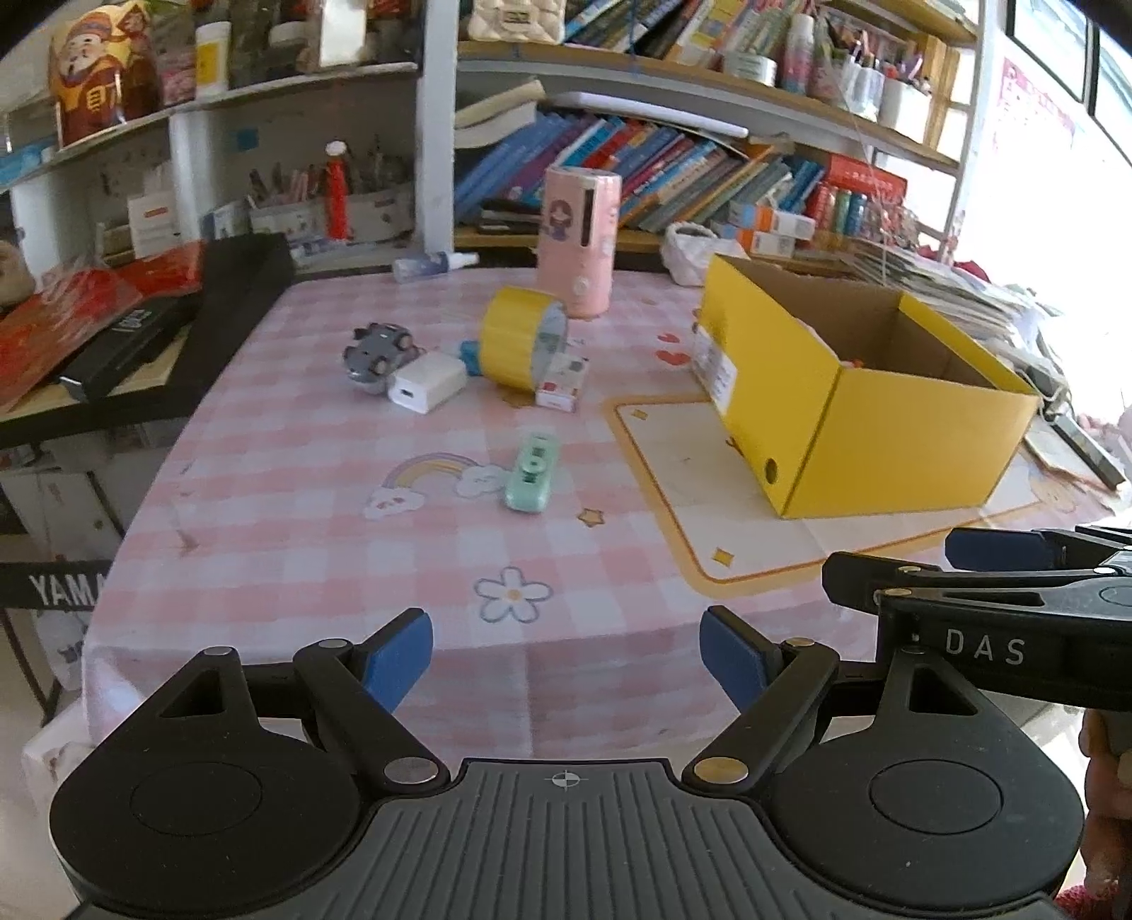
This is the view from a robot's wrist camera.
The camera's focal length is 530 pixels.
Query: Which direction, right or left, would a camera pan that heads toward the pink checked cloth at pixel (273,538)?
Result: left
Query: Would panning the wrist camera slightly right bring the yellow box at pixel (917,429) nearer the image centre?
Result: yes
